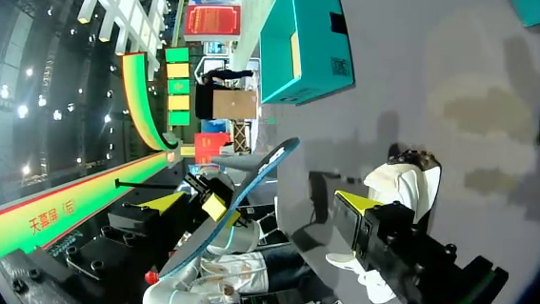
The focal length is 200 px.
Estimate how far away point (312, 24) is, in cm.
41.1
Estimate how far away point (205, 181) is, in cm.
32.6
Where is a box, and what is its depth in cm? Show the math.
Pixel: (232, 104)
Opposite edges: (235, 91), (235, 118)
Span in pixels = 118 − 91 = 27 px
Real span ≈ 71.6 cm
Distance = focal length × real span / span in pixels = 200 × 71.6 / 27 = 530.4 cm
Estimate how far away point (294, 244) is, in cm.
77.1
